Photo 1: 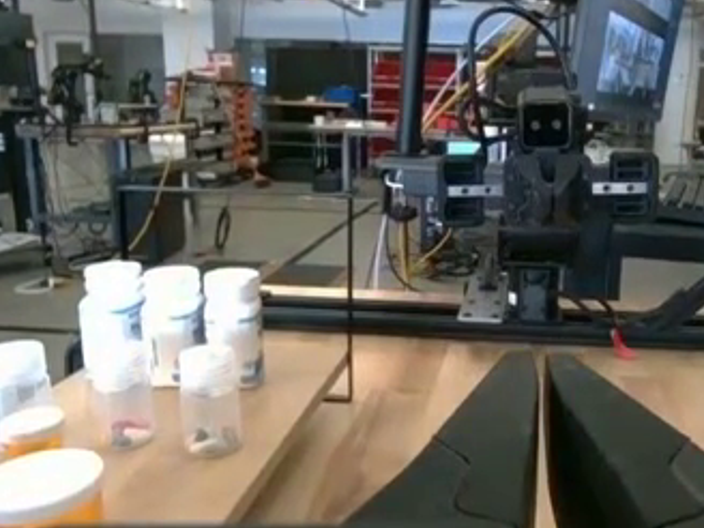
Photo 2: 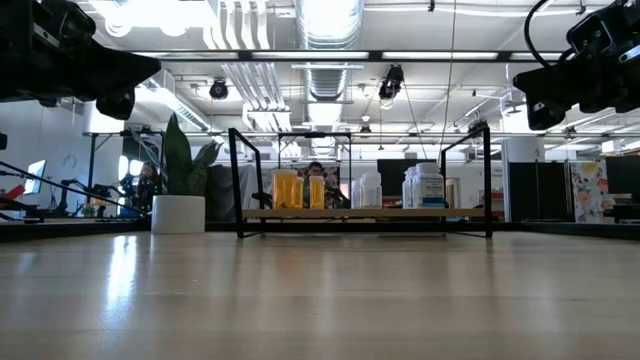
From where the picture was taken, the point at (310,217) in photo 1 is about 3.85 meters away.
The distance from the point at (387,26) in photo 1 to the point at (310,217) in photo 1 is 1.26 meters.
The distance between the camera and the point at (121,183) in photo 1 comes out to 3.53 meters.
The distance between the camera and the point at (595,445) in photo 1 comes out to 0.07 meters.
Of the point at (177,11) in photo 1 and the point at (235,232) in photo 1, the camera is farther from the point at (177,11) in photo 1.
